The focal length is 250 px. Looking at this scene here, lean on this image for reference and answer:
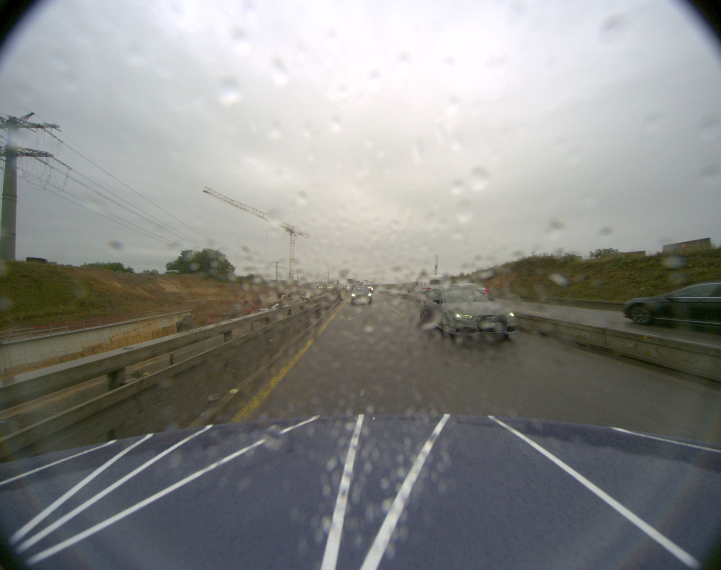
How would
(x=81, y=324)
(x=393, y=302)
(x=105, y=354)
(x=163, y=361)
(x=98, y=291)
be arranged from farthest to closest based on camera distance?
(x=98, y=291) > (x=105, y=354) > (x=81, y=324) > (x=393, y=302) > (x=163, y=361)

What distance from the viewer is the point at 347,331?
9.23 meters

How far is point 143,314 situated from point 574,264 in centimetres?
6154

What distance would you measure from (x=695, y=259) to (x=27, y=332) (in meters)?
63.7

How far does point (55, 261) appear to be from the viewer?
4440 centimetres

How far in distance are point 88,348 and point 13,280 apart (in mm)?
15153

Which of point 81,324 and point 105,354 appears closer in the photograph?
point 81,324

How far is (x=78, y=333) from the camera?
33.9 meters

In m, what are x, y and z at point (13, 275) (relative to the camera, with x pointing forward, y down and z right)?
(36.77, -1.80, -50.56)

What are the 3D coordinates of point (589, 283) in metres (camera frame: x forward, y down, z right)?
(20.84, -0.35, 18.70)

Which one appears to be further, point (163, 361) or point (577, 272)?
point (577, 272)

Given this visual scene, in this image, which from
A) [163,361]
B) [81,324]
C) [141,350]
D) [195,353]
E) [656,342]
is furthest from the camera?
[141,350]

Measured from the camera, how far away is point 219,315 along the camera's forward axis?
67146 mm

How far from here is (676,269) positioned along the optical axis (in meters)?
16.1

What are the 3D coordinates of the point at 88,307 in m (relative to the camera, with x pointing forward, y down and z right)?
(39.88, 3.17, -43.07)

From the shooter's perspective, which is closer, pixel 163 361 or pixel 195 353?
pixel 163 361

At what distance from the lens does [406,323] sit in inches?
425

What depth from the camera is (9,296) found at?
33334mm

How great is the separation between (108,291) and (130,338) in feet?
43.8

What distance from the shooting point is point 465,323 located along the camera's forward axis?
7102 mm

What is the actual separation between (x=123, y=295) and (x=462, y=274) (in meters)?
68.3

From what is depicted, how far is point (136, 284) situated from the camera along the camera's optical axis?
7112 cm

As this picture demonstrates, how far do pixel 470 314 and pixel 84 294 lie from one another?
59964 mm
